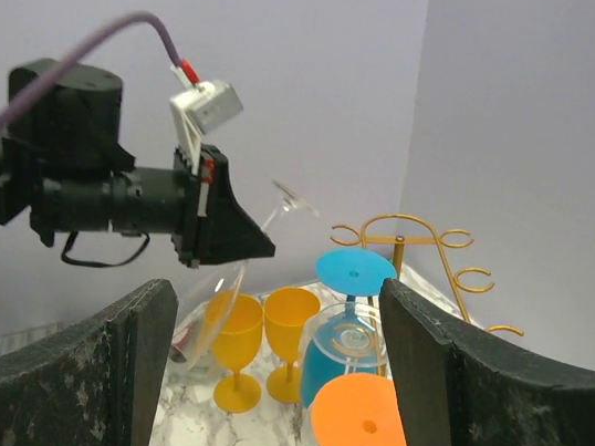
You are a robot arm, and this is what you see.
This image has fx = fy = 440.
At what distance from the camera does the spot at pixel (252, 149) appear?
1. 395 millimetres 2. 1591 millimetres 3. 793 millimetres 4. 197 millimetres
-> 3.
At what distance from the camera does the spot at pixel (49, 148) appear?
1. 296 millimetres 2. 627 millimetres
-> 1.
At what distance from the camera does the spot at pixel (356, 18) appear?
1. 271 millimetres 2. 1279 millimetres 3. 455 millimetres 4. 763 millimetres
-> 4.
